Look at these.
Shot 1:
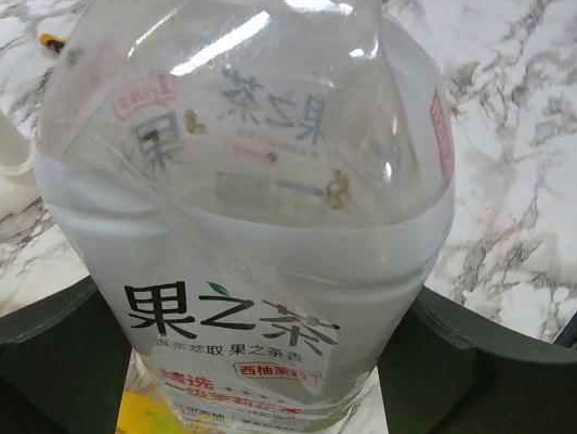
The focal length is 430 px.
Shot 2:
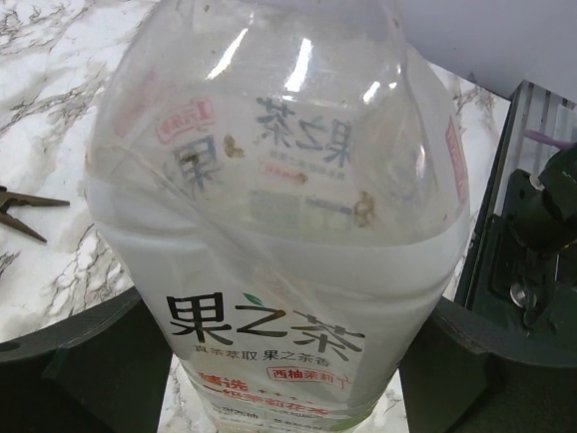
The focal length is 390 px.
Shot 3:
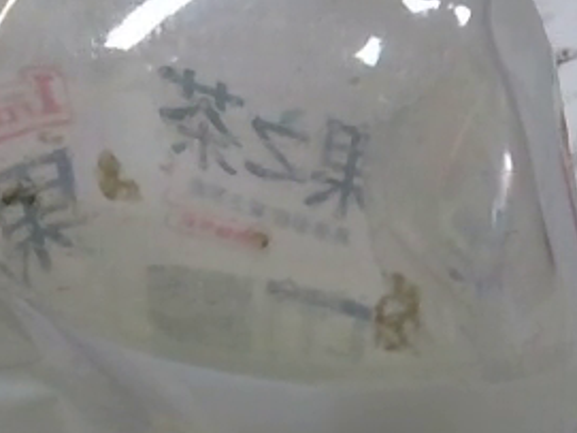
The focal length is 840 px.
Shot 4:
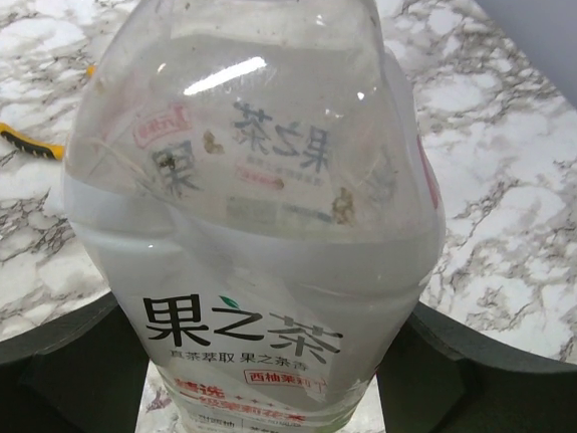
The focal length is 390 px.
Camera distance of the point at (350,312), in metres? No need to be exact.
0.08 m
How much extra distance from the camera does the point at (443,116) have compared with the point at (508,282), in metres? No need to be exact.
0.07 m
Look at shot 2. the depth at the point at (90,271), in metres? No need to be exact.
0.35 m
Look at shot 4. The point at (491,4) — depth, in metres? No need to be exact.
0.58 m
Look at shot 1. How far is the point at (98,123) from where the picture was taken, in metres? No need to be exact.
0.07 m
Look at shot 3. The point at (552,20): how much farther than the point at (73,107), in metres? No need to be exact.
0.47 m
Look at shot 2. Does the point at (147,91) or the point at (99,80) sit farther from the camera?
the point at (99,80)
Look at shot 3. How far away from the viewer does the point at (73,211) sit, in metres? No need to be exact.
0.07 m
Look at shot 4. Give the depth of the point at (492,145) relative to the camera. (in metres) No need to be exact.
0.47 m
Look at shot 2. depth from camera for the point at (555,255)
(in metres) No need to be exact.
0.44 m
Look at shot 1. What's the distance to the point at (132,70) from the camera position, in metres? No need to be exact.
0.08 m
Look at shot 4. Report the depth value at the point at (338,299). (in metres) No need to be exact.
0.07 m
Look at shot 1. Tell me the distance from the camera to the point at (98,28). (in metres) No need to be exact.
0.08 m
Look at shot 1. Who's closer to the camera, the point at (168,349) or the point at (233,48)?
the point at (233,48)
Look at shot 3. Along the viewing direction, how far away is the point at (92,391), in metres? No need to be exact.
0.07 m
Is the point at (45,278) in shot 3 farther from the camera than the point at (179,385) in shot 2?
no
